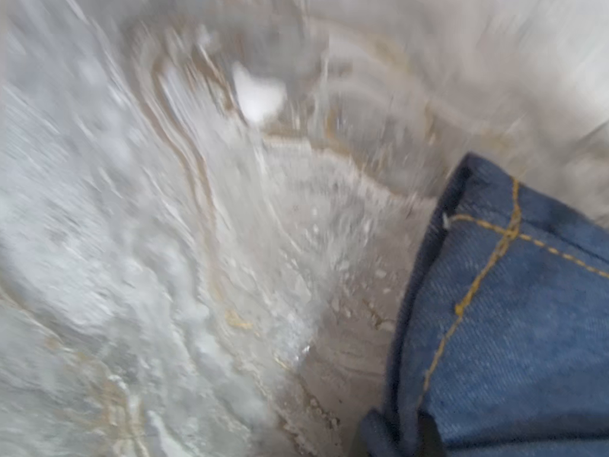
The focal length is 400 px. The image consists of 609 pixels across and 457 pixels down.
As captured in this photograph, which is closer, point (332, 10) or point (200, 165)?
point (332, 10)

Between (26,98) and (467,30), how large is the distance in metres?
0.170

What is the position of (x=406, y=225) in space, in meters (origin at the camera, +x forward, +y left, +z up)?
(0.152, -0.040, 0.001)

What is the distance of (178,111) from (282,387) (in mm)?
116

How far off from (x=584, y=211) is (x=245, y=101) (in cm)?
13.4

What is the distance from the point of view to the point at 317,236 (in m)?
0.163

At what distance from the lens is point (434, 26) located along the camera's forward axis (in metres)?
0.131

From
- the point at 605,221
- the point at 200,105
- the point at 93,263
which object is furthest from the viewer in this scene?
the point at 93,263

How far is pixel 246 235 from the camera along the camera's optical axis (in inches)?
6.72

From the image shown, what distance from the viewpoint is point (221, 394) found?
7.66 inches

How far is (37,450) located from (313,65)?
217 millimetres

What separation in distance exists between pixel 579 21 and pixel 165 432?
0.236m

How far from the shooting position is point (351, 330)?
16.9 cm

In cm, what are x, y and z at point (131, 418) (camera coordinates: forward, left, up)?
(21.0, 7.5, -8.1)

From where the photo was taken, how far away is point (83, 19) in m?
0.166

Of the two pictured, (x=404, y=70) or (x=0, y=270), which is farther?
(x=0, y=270)

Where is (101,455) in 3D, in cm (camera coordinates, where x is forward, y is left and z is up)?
(22.1, 9.2, -10.0)

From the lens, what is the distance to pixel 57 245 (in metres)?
0.196

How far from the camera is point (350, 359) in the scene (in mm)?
173

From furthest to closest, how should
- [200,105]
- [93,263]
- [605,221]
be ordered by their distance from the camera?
[93,263], [200,105], [605,221]

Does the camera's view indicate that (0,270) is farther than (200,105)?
Yes

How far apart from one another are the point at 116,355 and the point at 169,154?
90mm

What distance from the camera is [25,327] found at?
0.694 feet
